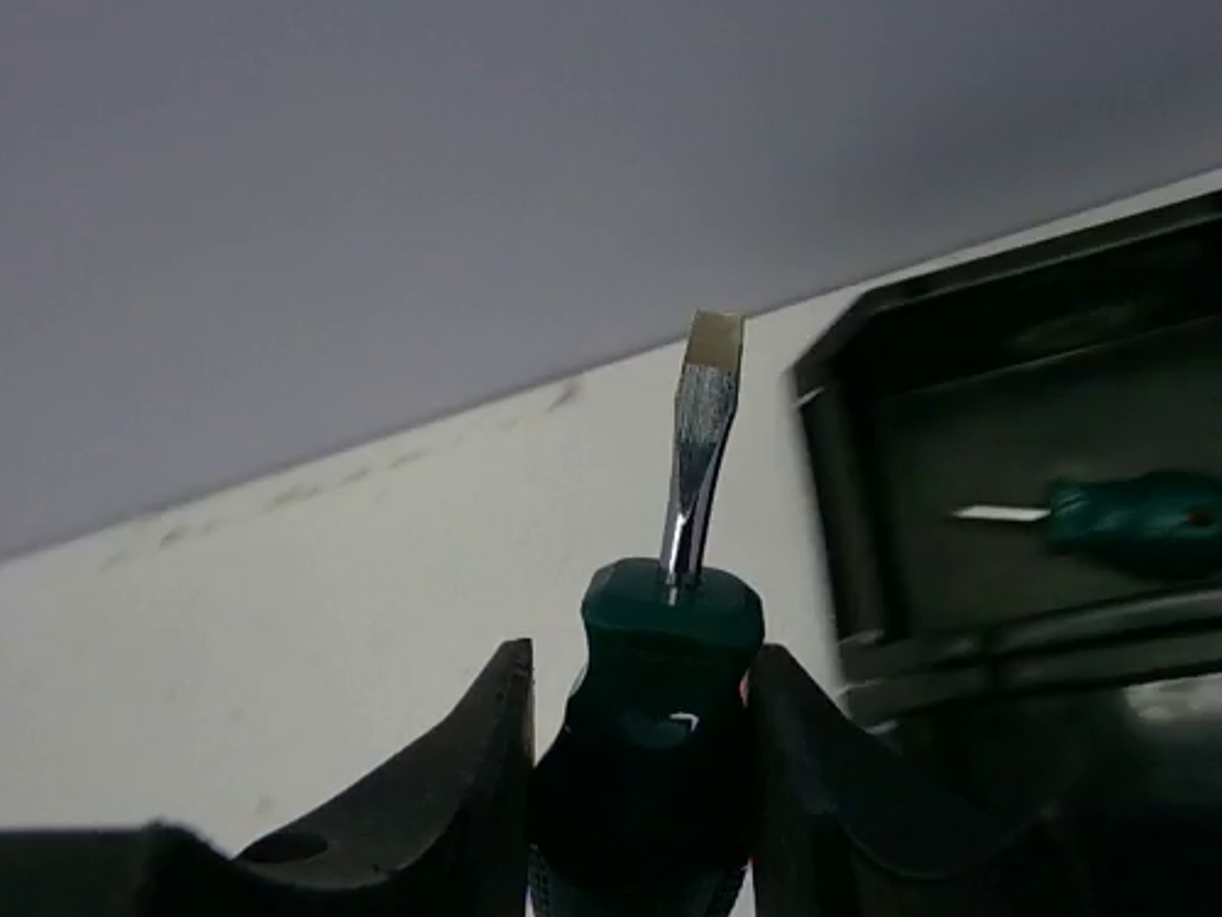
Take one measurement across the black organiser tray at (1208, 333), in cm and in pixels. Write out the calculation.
Actual size ≈ 12.9 cm
Opposite edges: (1083, 233), (1157, 679)
Size in the image = √((1157 − 1083)² + (679 − 233)²) = 452 px
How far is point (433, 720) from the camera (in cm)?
41.9
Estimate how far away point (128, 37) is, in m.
0.223
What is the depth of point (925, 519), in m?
0.354
